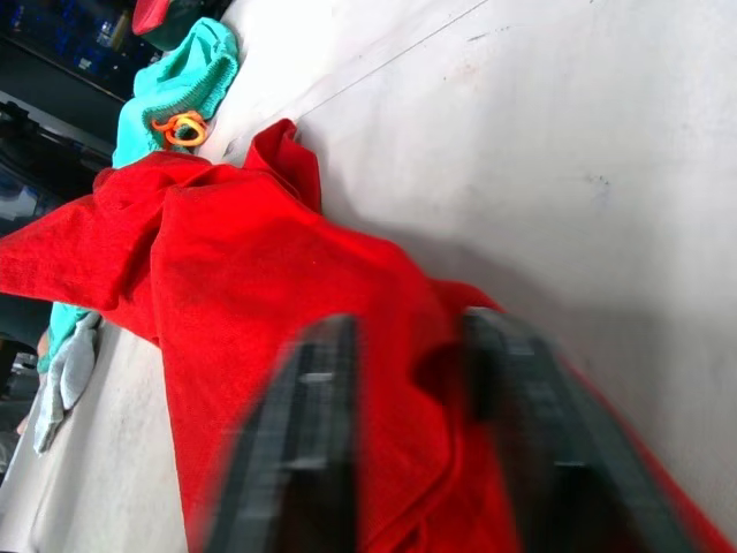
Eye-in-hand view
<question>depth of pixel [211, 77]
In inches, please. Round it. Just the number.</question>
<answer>16</answer>
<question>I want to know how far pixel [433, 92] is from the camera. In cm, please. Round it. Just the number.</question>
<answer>18</answer>
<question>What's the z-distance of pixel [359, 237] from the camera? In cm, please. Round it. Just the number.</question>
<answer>15</answer>
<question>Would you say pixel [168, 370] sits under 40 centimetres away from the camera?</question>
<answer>yes</answer>
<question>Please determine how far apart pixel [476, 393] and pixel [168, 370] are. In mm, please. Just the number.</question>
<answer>128</answer>
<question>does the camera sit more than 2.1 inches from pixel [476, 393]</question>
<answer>yes</answer>
